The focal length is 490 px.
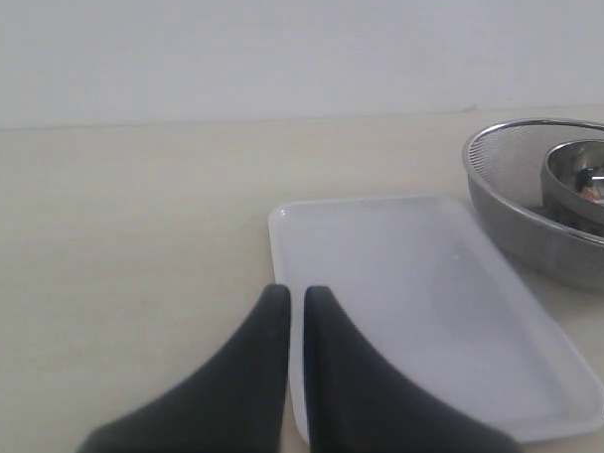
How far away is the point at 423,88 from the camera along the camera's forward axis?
2.193 feet

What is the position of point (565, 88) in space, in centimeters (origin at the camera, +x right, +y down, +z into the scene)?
(37.8, -19.8, 69.9)

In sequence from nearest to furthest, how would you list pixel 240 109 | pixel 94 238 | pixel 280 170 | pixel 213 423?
pixel 213 423 → pixel 94 238 → pixel 280 170 → pixel 240 109

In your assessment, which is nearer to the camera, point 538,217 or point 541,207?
point 538,217

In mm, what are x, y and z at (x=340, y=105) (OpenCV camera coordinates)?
(53, -166, 667)

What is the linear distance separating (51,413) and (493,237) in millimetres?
364

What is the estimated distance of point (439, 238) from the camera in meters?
0.444

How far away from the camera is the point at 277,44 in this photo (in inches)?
23.89

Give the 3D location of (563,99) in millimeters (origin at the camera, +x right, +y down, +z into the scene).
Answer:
(381, -184, 709)

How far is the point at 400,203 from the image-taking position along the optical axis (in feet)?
1.610

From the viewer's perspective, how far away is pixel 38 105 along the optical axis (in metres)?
0.615

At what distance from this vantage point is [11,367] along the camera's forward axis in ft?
1.081

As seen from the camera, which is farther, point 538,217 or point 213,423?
point 538,217

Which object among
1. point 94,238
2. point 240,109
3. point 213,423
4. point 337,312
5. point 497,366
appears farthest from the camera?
point 240,109

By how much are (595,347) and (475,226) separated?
0.146m

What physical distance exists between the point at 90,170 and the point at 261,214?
0.213m

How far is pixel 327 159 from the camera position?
57.1cm

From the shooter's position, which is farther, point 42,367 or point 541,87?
point 541,87

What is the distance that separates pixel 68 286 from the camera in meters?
0.393

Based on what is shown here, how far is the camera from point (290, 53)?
2.020 ft

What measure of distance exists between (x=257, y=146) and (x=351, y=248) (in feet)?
0.742

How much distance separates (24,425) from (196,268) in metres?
0.159

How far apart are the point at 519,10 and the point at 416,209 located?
338 millimetres
